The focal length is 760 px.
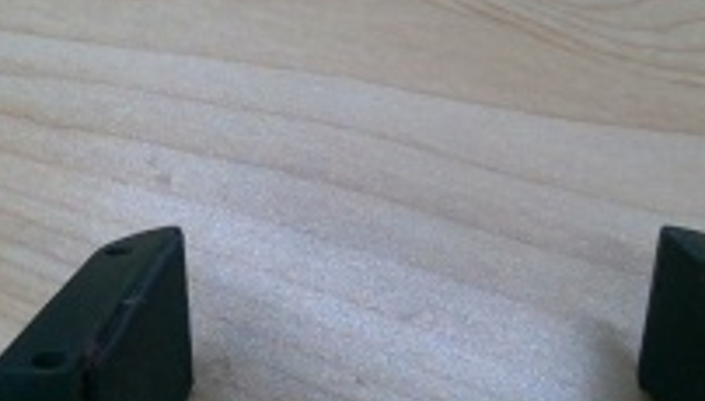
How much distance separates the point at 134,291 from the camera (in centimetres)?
7.7

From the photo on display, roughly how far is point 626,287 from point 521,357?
20mm

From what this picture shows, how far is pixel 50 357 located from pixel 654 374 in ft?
0.245

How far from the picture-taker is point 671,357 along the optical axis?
8.6cm

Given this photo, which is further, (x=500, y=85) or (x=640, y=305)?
(x=500, y=85)

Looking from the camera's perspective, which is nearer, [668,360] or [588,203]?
[668,360]

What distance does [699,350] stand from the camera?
7.9 centimetres

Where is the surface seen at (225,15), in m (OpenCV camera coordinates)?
(-0.023, -0.033, 0.141)

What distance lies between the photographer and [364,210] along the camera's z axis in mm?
118

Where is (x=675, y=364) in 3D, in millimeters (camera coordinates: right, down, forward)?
(36, 18, 84)

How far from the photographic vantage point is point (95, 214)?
0.118 meters

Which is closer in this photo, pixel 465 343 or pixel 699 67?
pixel 465 343

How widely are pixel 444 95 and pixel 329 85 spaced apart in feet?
0.064

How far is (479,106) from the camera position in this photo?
0.129 m

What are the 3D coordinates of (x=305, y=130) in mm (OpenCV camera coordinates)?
(-8, -11, 126)

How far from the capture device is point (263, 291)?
110mm

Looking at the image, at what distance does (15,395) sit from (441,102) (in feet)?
0.281

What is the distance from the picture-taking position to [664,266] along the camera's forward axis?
0.085m

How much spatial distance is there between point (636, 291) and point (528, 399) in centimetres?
2.4

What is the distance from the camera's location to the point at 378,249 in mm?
114

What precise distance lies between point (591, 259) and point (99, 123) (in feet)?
0.269
